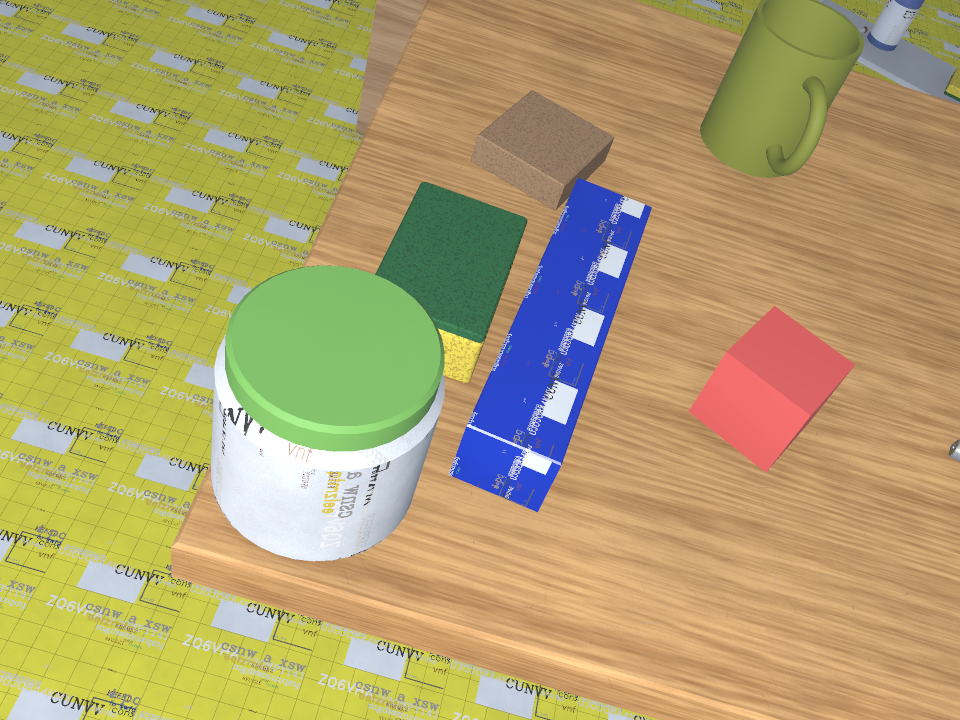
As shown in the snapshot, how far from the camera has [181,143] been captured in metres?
1.918

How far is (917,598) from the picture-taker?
0.482 metres

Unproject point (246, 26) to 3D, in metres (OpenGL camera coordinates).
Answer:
(-0.502, 0.717, -2.194)

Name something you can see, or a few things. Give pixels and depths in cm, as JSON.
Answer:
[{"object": "sponge", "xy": [454, 267], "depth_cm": 50.0}]

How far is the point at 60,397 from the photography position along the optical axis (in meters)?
1.515

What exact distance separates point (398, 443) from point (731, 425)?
204 millimetres

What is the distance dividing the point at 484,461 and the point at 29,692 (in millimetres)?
1031

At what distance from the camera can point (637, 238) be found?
0.540 meters

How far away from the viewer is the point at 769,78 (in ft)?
2.033

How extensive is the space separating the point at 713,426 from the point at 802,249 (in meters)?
0.172

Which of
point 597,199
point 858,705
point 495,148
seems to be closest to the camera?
point 858,705

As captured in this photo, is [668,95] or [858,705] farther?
[668,95]

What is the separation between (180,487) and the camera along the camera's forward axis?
146.5 cm

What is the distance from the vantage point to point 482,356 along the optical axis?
518 mm

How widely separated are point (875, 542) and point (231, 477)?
31.0cm

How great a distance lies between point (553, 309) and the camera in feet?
1.616

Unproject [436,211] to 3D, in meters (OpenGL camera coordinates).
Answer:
(-0.022, 0.076, -0.522)

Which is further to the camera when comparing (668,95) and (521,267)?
(668,95)
